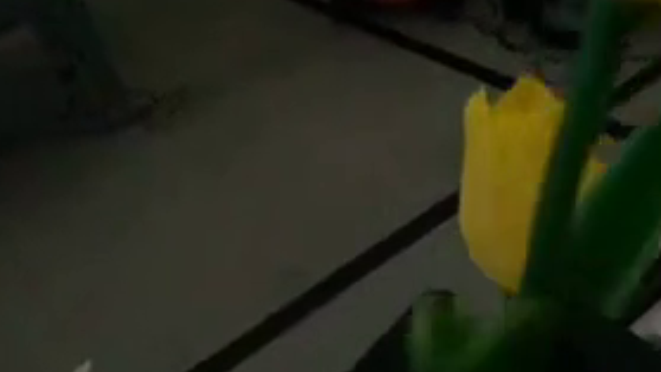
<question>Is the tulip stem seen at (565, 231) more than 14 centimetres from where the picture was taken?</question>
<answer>no</answer>
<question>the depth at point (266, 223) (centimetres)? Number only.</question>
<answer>217.5</answer>
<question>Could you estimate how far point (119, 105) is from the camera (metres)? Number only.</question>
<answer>2.837</answer>
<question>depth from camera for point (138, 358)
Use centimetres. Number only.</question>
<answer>188.5</answer>
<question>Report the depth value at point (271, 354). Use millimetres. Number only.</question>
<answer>1780</answer>
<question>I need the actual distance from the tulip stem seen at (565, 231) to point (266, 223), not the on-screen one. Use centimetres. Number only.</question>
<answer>209.0</answer>
